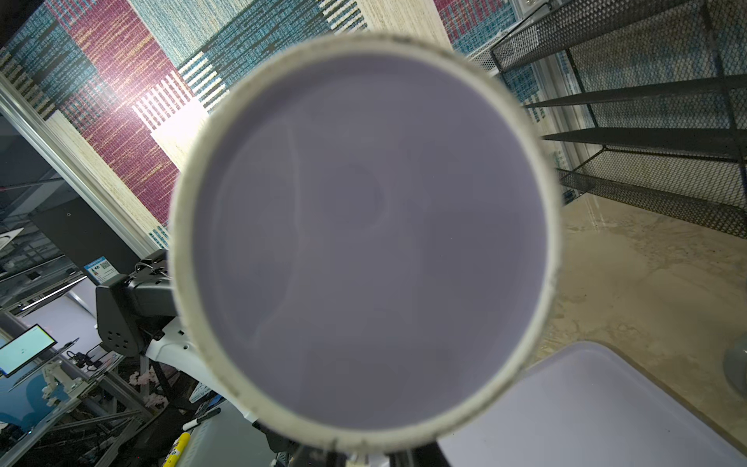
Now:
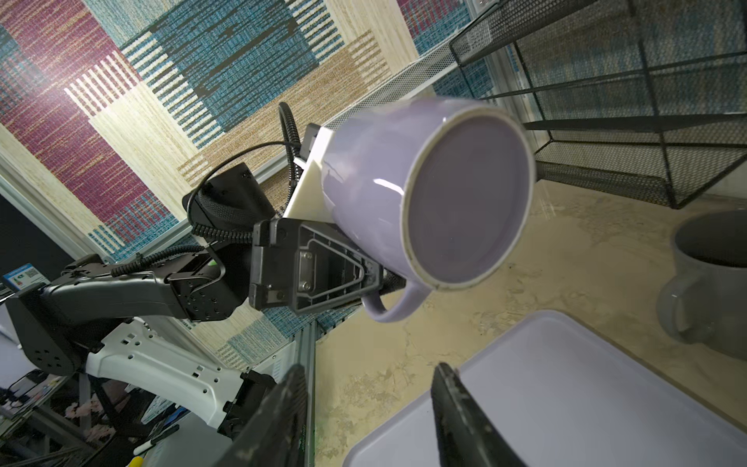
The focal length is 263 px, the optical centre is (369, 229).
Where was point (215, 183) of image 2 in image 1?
moved
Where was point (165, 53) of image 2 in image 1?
[214, 70]
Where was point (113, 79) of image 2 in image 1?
[171, 96]
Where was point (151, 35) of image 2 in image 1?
[203, 55]
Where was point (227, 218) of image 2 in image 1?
moved
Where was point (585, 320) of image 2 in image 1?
[635, 358]
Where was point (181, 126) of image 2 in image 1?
hidden
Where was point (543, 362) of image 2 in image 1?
[582, 399]
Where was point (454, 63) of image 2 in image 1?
[495, 69]
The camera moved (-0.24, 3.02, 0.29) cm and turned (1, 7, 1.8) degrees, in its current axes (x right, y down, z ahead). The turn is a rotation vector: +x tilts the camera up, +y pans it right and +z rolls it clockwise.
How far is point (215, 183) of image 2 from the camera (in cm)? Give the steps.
In image 1: it moved, so can't triangulate
Depth by eye ≈ 24.0 cm
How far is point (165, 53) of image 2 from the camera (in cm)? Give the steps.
In image 1: (214, 70)
Lens distortion: small, but non-square pixels can throw off triangulation
Depth by eye ≈ 52.9 cm
